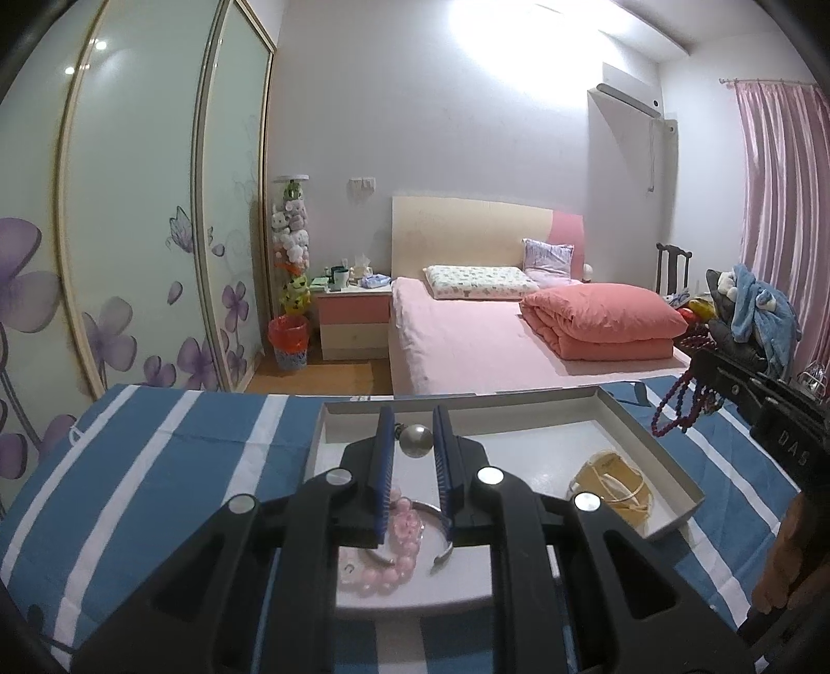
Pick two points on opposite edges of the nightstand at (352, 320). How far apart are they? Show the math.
Actual span: about 46.6 cm
Endpoints: (352, 286), (354, 359)
Span in the image = sqrt((354 - 352)^2 + (359 - 286)^2) = 73 px
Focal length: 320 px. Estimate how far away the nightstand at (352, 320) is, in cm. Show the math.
Depth = focal length * actual span / span in the image = 320 * 46.6 / 73 = 204.3 cm
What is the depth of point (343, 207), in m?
1.97
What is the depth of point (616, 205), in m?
2.15
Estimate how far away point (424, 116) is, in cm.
178.9
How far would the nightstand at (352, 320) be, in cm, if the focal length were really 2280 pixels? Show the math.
Depth = focal length * actual span / span in the image = 2280 * 46.6 / 73 = 1455.5 cm
